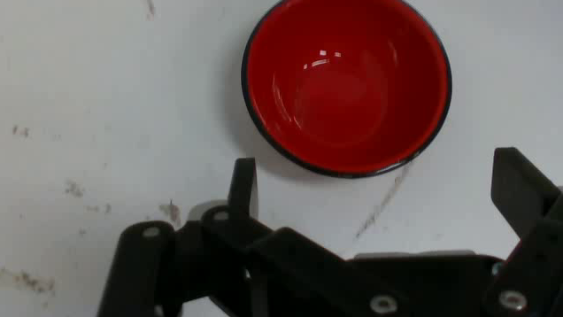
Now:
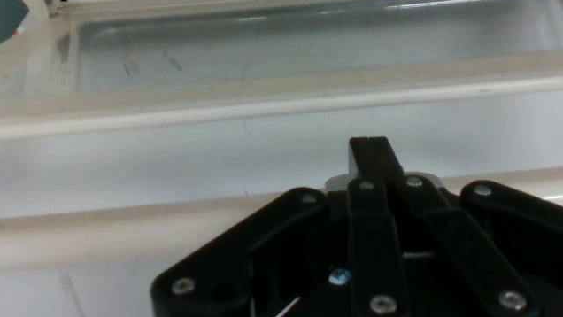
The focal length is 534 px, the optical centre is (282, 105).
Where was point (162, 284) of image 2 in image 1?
on the gripper
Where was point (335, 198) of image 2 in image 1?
on the gripper
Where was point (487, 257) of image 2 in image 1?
on the gripper
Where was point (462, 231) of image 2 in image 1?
on the gripper
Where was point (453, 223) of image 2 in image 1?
on the gripper
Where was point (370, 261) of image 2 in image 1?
on the gripper
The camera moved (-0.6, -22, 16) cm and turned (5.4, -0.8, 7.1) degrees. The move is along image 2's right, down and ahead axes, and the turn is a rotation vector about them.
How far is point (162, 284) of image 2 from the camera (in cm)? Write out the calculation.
Same point in image 1: it moves with the camera, so can't triangulate
Depth by eye: about 11.1 cm
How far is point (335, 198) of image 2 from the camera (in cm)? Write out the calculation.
Same point in image 1: it moves with the camera, so can't triangulate
Depth by eye: about 14.8 cm
